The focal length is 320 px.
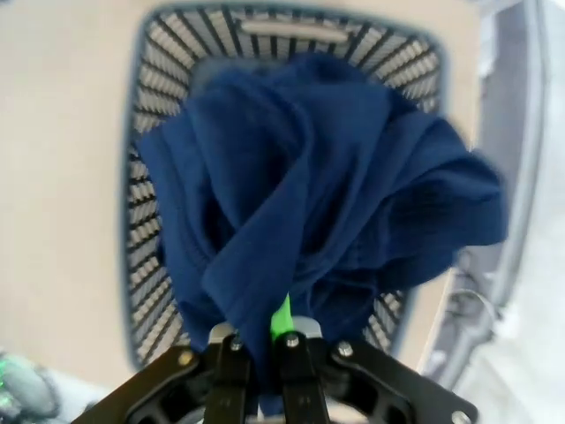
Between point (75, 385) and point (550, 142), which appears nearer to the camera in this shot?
point (75, 385)

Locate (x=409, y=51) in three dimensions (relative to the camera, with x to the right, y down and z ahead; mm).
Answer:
(99, -132, 215)

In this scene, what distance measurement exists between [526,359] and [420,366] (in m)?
1.201

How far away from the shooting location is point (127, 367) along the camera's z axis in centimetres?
38.8

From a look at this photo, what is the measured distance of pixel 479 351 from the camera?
1.296 m

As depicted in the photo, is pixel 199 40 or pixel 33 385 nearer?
pixel 199 40

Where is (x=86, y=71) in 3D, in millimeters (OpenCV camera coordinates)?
(-228, -174, 299)

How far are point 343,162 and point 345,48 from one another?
0.140m

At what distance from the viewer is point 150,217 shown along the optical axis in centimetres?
25.4

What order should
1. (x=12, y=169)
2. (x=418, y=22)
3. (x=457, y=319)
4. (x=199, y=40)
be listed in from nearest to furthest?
(x=199, y=40) → (x=418, y=22) → (x=12, y=169) → (x=457, y=319)

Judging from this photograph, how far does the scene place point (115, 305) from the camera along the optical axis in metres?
0.364

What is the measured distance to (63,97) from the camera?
30.5 cm

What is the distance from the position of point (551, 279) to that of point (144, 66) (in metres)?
1.530

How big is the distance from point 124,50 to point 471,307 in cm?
164.1

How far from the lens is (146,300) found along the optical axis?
0.259 metres

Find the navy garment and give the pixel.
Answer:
(327, 193)

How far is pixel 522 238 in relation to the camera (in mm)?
1219

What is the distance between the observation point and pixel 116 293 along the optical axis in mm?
360
